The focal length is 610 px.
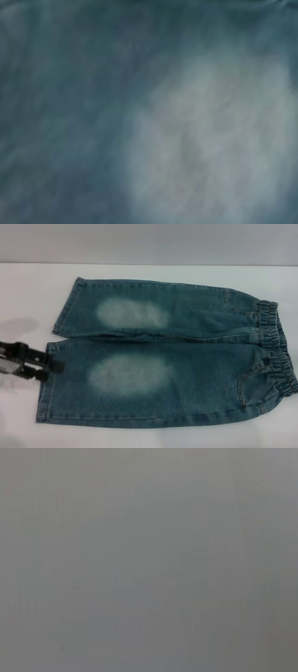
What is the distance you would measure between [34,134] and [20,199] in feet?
0.080

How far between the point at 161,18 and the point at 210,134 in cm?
6.6

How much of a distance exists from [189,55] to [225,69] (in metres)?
0.032

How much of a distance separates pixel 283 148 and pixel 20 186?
0.622ft

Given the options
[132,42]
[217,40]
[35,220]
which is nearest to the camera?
[35,220]

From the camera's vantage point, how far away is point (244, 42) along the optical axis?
0.353 m

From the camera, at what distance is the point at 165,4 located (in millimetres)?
306

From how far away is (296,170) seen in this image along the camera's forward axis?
378mm

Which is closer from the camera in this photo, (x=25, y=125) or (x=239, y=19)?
(x=25, y=125)

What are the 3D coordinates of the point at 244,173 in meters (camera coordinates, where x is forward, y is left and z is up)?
(0.337, -0.052, -0.034)

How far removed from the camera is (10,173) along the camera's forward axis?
0.746ft

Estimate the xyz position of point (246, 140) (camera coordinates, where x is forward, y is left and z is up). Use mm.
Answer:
(343, -55, -16)

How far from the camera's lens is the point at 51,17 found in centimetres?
24.8

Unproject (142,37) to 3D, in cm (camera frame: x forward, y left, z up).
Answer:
(28.9, 0.3, 3.5)

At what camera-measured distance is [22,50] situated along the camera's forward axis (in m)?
0.236

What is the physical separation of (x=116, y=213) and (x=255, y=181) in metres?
0.109

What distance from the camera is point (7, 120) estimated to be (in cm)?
22.8

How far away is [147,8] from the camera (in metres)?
0.295

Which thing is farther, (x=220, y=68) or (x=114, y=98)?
(x=220, y=68)

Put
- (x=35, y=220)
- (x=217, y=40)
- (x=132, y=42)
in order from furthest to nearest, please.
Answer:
(x=217, y=40), (x=132, y=42), (x=35, y=220)

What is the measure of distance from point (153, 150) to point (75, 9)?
0.075 m

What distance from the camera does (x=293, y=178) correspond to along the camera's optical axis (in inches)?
14.75

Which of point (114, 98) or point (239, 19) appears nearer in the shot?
point (114, 98)
